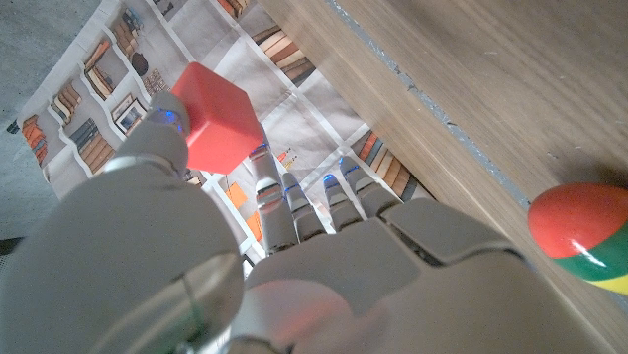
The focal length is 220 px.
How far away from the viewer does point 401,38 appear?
224 mm

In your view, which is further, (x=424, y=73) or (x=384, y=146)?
(x=384, y=146)

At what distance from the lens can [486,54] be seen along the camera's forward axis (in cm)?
16.1

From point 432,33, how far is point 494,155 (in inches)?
5.08

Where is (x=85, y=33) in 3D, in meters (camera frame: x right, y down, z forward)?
(-0.735, -0.424, 0.710)

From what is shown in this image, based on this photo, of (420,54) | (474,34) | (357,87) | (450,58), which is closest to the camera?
(474,34)

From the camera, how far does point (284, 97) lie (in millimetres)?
570

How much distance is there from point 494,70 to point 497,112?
0.04 metres

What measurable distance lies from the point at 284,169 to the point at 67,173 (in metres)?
0.70

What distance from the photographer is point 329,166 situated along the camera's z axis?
0.53 m

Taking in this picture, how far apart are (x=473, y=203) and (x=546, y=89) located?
0.24 metres

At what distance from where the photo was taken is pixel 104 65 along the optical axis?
2.264ft

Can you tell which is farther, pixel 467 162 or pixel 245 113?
pixel 467 162

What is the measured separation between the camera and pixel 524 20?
0.427ft

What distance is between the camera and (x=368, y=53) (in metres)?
0.30

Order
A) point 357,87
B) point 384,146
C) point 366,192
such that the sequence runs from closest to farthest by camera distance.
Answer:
point 366,192
point 357,87
point 384,146

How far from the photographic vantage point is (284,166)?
0.56 m

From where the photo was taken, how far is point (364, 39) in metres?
0.28

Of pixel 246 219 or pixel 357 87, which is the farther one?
pixel 246 219

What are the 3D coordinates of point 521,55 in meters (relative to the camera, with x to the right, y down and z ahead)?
(0.130, -0.070, 0.143)

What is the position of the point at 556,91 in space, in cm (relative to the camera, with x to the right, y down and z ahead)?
(14.9, -4.8, 14.1)

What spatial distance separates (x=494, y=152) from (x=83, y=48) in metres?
1.10

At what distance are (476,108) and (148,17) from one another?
0.91m
